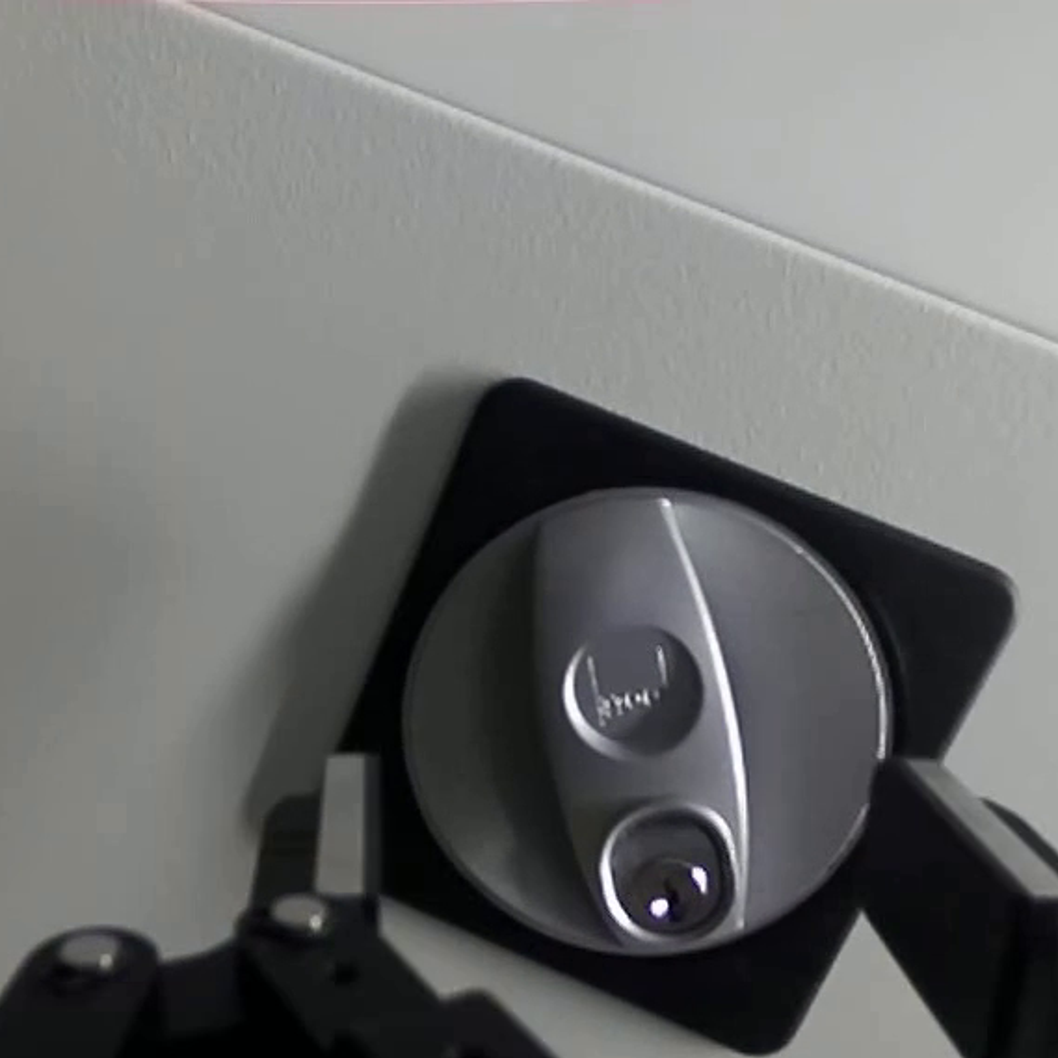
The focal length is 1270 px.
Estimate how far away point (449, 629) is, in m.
0.224
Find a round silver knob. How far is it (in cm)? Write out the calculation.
Location: (648, 724)
Opposite edges: (570, 946), (715, 498)
Size in the image = √((715 - 570)² + (946 - 498)²) = 471 px
Actual size ≈ 8.2 cm
Depth = focal length · actual size / size in the image = 1270 · 8.2 / 471 = 22.1 cm
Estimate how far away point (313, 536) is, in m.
0.228
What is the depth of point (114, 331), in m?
0.226
